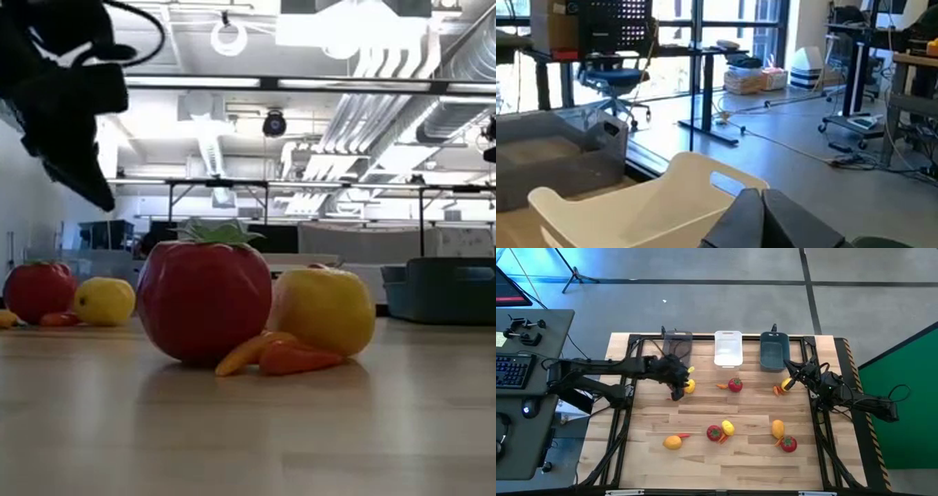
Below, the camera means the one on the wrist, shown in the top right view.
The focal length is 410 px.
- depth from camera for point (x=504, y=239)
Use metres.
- ~0.43 metres.
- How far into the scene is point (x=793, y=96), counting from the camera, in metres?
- ~5.29 metres.
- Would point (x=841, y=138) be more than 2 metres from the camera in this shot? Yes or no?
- Yes.
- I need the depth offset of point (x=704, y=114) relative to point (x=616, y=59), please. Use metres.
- ~0.93 metres.
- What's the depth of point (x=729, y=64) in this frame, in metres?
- ~5.13 metres.
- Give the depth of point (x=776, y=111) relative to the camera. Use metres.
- ~4.67 metres.
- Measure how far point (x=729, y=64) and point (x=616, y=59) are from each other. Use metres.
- ~2.62 metres.
